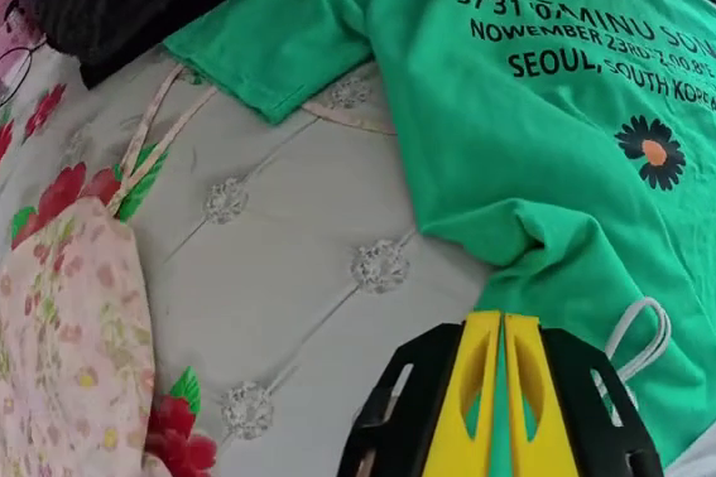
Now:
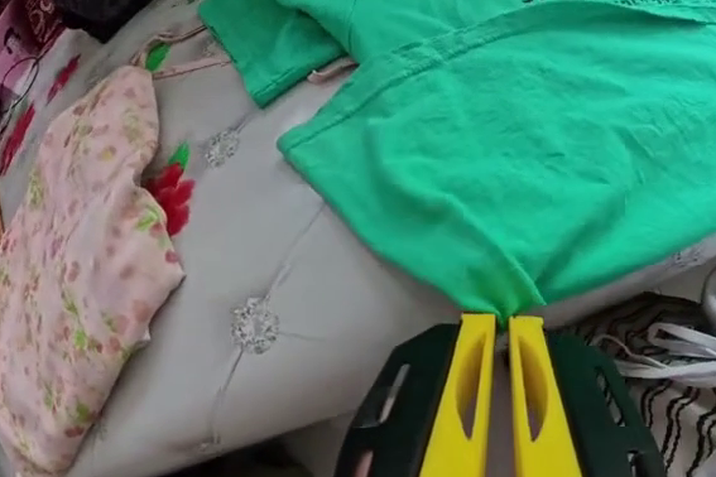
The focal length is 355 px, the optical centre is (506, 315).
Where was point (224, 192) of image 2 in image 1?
out of view
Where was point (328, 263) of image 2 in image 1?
out of view
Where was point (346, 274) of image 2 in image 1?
out of view
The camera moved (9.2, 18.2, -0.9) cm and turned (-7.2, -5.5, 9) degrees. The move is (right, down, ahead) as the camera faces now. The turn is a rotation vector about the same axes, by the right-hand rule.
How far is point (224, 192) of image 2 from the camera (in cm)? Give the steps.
In image 1: out of view, so can't triangulate
Depth ~ 19.7 cm
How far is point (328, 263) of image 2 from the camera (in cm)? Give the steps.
In image 1: out of view, so can't triangulate
Depth ~ 19.7 cm
